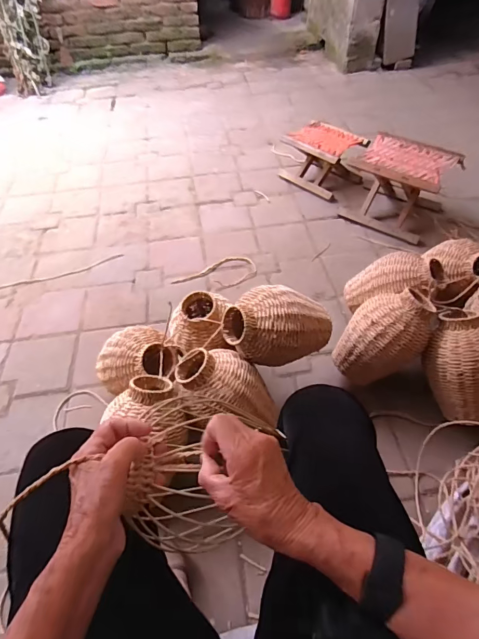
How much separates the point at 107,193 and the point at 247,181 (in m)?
0.632

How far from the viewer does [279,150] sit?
6.346 feet

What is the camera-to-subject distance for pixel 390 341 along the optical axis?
0.885m

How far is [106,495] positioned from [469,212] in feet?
5.642

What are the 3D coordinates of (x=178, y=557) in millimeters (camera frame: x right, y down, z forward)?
(-115, 450, 732)

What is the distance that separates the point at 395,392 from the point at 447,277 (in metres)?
0.342

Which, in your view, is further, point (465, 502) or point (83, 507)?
point (465, 502)

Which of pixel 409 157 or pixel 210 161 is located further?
pixel 210 161

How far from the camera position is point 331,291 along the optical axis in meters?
1.285

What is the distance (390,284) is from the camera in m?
1.012

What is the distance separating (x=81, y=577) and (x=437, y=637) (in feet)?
0.881

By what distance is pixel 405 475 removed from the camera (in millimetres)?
902

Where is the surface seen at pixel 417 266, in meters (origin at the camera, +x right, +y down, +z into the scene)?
(0.461, -0.137, 1.004)

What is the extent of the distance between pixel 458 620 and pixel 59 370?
1.053 m

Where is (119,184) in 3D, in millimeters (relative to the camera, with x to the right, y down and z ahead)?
(-548, -620, 1775)

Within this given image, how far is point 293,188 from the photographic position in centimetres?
174.1

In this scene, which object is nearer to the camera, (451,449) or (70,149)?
(451,449)

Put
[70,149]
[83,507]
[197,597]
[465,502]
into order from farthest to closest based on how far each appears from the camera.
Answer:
[70,149]
[465,502]
[197,597]
[83,507]

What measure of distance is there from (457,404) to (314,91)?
2.159 meters

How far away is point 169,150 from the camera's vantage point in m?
1.955

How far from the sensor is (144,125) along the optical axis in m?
2.128

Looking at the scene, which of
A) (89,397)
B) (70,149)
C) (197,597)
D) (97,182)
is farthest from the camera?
(70,149)

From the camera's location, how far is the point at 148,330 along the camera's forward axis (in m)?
0.909
